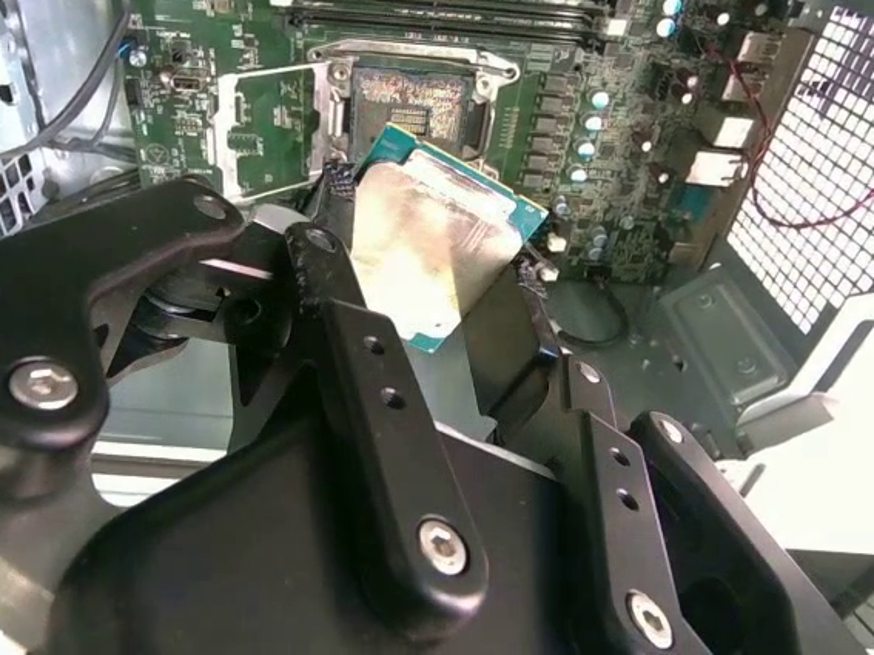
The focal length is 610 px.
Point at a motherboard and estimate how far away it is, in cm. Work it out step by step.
Location: (535, 45)
Endpoints: (127, 99), (743, 99)
Size in pixels = 743 - 127 = 616 px
True size ≈ 29.8 cm
Depth = focal length × true size / size in pixels = 610 × 29.8 / 616 = 29.5 cm
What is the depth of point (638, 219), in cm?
34.2
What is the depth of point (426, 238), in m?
0.14
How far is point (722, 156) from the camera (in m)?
0.29
